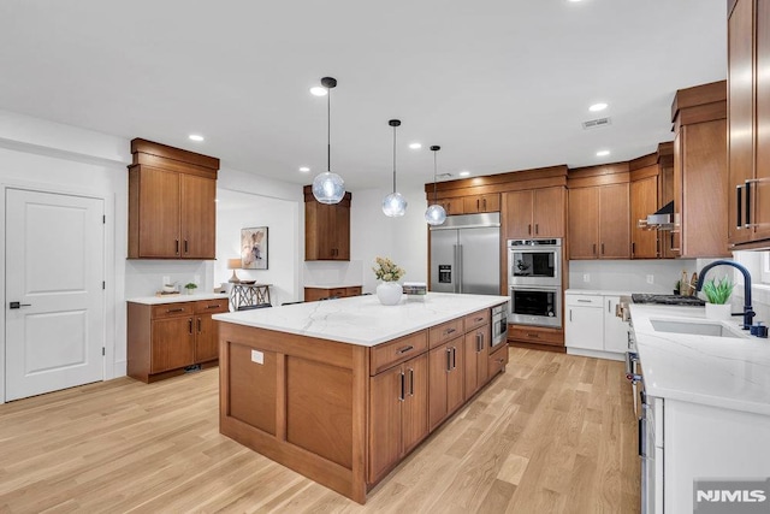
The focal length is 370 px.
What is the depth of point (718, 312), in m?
2.521
